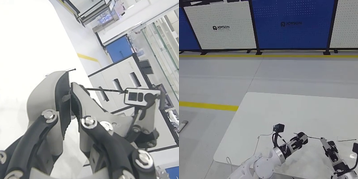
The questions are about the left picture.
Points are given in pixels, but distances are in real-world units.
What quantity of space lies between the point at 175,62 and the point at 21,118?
488.6 cm

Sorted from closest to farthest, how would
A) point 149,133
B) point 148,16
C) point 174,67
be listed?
point 149,133
point 148,16
point 174,67

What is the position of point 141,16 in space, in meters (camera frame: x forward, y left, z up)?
(3.284, -1.098, 1.575)

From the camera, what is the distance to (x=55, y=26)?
528 millimetres

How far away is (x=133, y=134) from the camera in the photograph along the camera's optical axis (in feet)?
0.702

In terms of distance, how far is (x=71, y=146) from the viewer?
1.066 ft

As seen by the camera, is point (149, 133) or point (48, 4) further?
point (48, 4)

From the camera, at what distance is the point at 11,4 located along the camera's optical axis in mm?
325

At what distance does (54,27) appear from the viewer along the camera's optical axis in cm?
51.4

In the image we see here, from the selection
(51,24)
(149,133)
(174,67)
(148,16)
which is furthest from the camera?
(174,67)

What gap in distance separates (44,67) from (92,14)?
11.972ft

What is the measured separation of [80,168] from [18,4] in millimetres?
427

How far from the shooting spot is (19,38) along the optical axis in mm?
306

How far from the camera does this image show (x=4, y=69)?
0.768ft

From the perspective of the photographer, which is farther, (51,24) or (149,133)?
(51,24)

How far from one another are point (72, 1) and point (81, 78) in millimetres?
3181

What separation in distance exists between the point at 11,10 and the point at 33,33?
75 mm

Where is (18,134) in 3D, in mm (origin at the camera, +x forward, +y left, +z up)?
(211, 105, -67)

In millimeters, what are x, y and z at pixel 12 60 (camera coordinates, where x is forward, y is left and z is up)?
(262, 145, 55)

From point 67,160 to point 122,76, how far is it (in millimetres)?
858

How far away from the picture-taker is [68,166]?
28.7 cm

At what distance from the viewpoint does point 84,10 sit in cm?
359.1
